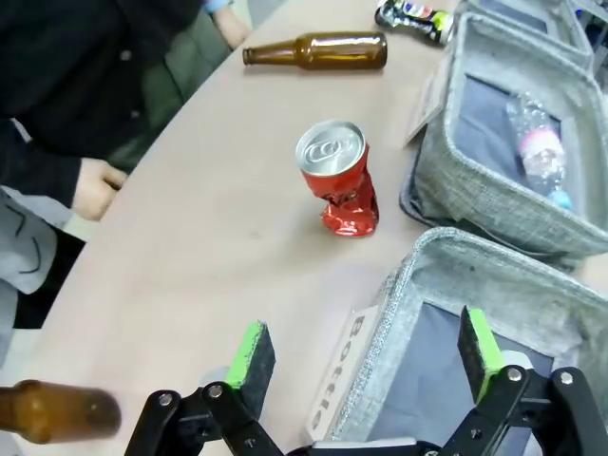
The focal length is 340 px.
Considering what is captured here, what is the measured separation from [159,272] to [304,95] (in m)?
0.281

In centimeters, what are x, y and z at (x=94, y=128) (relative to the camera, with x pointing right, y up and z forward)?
(-31.0, 15.4, 42.8)

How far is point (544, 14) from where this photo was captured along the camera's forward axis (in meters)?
0.497

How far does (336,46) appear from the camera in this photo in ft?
1.318

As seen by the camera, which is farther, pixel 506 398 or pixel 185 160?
pixel 185 160

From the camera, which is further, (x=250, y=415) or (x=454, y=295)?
(x=454, y=295)

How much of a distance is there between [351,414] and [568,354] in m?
0.222

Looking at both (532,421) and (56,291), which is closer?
(532,421)

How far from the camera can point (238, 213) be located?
0.357 metres

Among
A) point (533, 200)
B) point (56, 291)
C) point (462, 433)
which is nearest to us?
point (462, 433)

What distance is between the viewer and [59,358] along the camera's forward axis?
29.7 centimetres

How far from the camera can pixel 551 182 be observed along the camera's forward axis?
12.82 inches

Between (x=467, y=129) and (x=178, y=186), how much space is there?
0.352 m

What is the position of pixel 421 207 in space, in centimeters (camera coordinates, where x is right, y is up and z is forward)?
(11.8, 2.6, 33.3)

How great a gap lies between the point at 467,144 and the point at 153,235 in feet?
1.221

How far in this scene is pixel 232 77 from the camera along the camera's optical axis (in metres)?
0.449

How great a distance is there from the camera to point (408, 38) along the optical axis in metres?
0.471

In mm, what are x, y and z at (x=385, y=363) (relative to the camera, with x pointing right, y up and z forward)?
(69, -111, 275)

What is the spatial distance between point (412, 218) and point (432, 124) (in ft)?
0.320

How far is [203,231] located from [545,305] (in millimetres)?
349

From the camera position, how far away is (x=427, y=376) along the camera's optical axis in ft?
0.887

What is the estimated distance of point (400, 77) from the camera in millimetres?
432

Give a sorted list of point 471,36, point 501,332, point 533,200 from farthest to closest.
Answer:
point 471,36 > point 501,332 > point 533,200
